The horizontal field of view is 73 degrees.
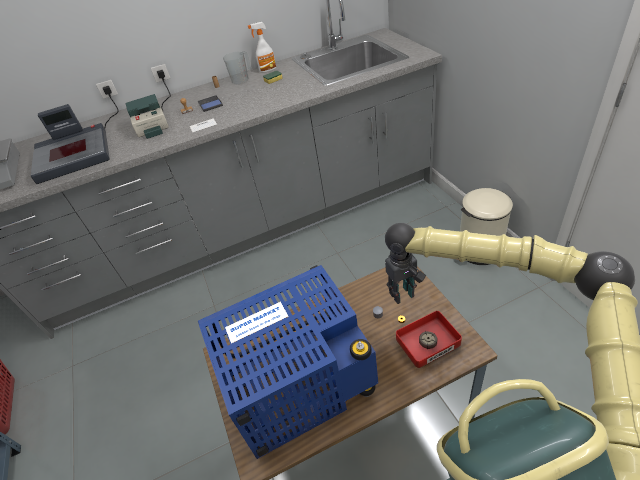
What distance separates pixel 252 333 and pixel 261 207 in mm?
1462

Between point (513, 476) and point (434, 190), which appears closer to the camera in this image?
point (513, 476)

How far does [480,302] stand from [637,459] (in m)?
1.58

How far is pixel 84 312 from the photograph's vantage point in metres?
2.57

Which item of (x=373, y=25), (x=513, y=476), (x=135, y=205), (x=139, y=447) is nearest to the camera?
(x=513, y=476)

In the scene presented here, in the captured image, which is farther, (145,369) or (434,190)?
(434,190)

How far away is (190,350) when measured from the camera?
2315mm

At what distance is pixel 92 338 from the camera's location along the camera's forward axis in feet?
8.10

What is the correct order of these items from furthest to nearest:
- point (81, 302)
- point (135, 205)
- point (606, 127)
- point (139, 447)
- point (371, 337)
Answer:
point (81, 302) → point (135, 205) → point (139, 447) → point (606, 127) → point (371, 337)

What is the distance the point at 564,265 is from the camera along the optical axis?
98.8 cm

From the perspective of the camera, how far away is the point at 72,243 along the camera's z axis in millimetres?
2212

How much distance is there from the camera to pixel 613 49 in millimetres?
1556

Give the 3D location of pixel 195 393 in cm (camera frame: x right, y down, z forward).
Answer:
(-61.1, 75.4, 212.7)

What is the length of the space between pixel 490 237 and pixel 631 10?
1.03 meters

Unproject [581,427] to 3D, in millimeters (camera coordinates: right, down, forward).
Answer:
(279, 200, 463)

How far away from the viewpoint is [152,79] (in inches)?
96.49

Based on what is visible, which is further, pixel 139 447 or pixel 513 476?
pixel 139 447

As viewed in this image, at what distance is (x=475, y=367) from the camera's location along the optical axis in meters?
1.32

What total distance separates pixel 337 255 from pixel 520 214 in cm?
106.0

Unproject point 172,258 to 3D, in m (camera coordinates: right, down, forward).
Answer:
(-0.859, 0.108, 2.523)

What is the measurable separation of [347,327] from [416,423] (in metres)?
0.94

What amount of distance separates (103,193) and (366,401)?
5.189 feet

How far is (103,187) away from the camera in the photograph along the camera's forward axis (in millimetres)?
2106
